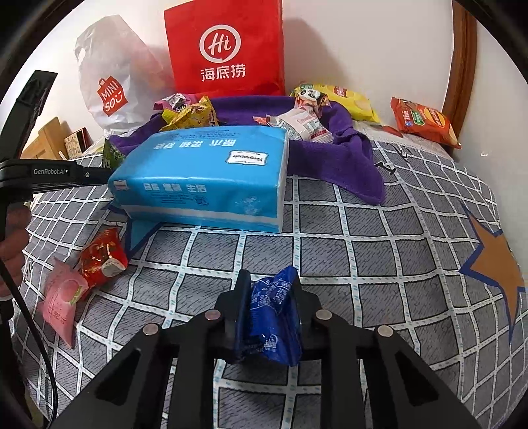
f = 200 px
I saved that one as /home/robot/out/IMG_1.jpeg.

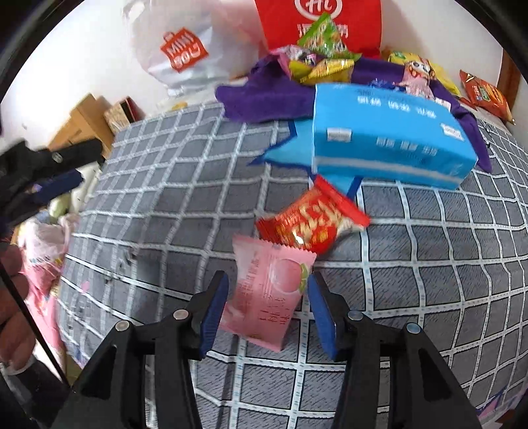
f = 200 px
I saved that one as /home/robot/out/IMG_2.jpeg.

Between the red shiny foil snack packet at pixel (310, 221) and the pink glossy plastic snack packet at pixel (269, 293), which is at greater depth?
The red shiny foil snack packet
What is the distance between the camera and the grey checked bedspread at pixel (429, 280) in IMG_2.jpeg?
4.4in
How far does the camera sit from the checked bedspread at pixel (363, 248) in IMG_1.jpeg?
6.0in
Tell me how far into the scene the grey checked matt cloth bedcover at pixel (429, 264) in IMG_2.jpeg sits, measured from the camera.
4.7in
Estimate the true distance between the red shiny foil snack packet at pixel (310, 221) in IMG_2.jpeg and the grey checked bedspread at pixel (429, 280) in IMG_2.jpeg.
4.1in
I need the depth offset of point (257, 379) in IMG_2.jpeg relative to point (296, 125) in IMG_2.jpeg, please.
-4.3in
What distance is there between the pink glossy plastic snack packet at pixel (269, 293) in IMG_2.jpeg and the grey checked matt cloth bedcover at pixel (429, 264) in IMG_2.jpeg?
5.0in
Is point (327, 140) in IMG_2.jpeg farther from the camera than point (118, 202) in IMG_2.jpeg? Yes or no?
No
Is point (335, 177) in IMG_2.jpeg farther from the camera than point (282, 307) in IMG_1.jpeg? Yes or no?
Yes
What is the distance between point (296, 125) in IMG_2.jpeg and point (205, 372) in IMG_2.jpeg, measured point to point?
10.3in
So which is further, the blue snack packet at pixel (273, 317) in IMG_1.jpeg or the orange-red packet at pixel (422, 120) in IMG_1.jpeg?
The orange-red packet
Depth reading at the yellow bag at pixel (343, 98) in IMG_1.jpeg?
13.0in
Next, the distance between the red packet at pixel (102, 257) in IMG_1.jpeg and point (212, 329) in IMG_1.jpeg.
5.1in
